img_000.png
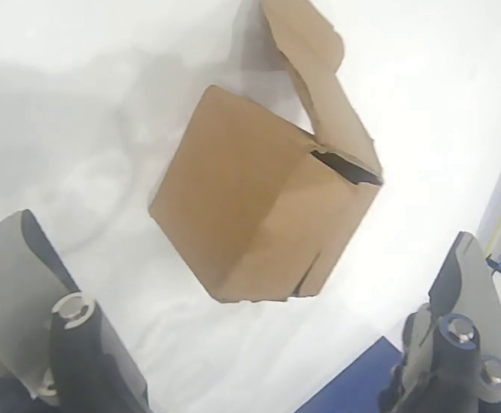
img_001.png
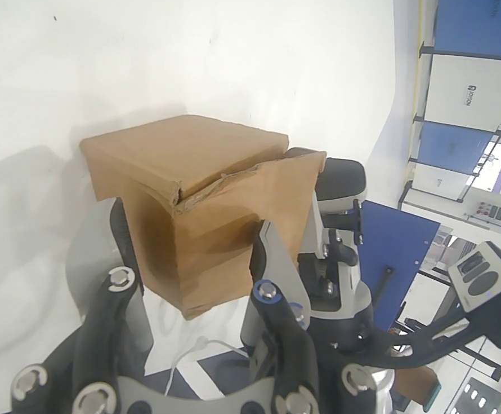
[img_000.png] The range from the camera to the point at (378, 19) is 24 centimetres.
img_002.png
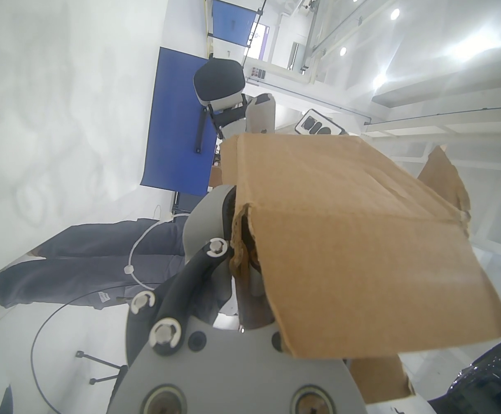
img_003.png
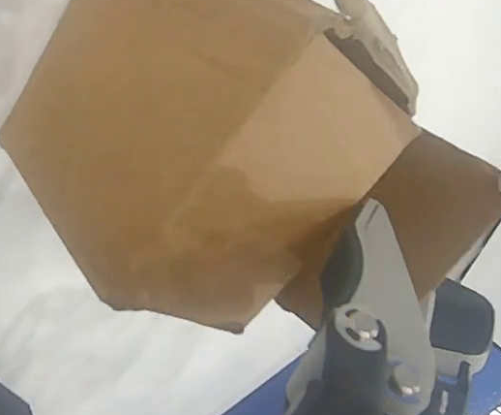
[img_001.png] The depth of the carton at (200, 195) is 11 centimetres.
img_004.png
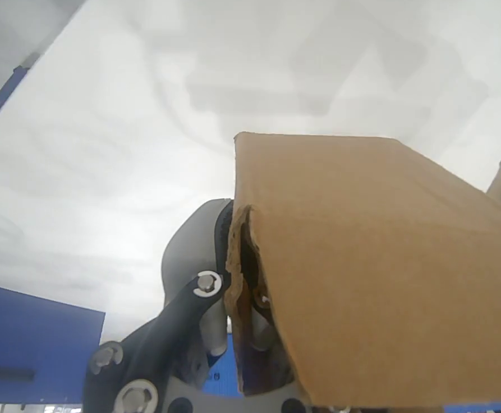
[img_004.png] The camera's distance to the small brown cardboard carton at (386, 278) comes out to 7 centimetres.
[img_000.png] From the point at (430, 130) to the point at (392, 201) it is 8 centimetres.
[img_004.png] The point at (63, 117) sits 16 centimetres from the camera.
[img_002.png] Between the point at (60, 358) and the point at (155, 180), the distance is 164 centimetres.
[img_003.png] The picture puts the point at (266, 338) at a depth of 51 centimetres.
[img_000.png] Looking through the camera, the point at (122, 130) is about 18 centimetres away.
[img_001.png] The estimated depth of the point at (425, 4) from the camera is 296 centimetres.
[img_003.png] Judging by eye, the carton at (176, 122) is 11 centimetres from the camera.
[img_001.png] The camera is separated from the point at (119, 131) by 15 centimetres.
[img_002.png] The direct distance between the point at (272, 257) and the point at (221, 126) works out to 20 centimetres.
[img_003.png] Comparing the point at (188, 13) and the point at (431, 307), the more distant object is the point at (431, 307).
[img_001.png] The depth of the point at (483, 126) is 391 centimetres.
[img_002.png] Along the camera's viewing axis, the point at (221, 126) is 23 centimetres out.
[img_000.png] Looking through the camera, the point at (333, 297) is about 43 centimetres away.
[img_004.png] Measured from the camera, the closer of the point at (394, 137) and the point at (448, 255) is the point at (448, 255).
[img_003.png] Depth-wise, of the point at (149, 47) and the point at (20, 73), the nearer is the point at (149, 47).
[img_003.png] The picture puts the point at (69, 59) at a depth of 13 centimetres.
